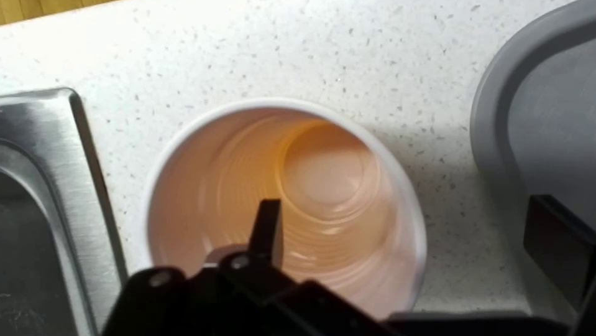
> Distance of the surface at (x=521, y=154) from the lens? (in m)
0.231m
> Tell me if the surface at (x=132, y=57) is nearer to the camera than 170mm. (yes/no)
no
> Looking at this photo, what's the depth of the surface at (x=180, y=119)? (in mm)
270mm
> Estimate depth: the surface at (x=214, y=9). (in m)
0.254m
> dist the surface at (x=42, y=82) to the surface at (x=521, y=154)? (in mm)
280mm
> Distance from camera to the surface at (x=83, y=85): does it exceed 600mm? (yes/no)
no
